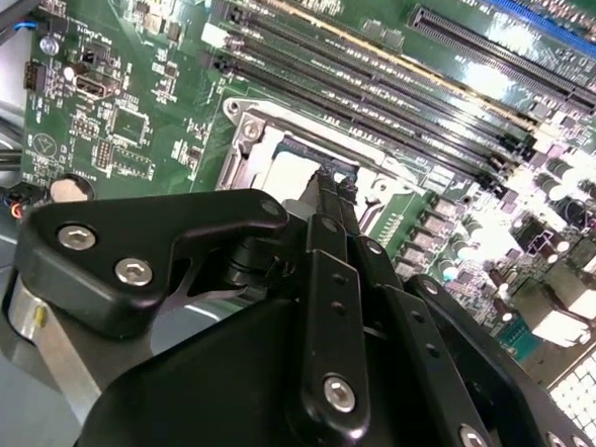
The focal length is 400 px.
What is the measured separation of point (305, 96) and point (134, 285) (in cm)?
13.8

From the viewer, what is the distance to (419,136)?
190 millimetres

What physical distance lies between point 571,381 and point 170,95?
0.812 feet

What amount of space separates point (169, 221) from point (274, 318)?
3.1 centimetres

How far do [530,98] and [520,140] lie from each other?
18mm

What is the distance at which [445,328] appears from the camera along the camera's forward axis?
107 millimetres

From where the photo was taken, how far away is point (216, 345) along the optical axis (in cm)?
6.9

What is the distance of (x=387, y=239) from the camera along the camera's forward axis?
0.718ft

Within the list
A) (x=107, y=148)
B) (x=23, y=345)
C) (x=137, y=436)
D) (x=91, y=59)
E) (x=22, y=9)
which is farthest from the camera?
(x=107, y=148)

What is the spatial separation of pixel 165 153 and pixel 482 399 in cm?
17.4

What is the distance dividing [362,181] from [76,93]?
0.146 meters

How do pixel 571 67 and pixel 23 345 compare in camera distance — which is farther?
pixel 571 67

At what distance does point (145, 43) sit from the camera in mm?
180

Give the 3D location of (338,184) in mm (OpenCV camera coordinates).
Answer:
(16, -15, 158)

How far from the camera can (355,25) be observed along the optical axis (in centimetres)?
17.1

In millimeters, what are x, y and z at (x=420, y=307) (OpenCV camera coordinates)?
(30, 21, 97)

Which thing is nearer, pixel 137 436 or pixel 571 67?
pixel 137 436

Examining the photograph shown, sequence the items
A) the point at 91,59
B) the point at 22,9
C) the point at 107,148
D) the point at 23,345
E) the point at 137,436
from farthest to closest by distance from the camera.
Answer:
the point at 107,148 → the point at 91,59 → the point at 22,9 → the point at 23,345 → the point at 137,436

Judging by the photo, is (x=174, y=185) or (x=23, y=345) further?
(x=174, y=185)

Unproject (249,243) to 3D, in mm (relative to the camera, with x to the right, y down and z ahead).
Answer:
(-13, 5, 105)

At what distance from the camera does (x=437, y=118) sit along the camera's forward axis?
18.5cm

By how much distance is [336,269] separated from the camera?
95 mm

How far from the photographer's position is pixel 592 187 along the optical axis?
0.199 m
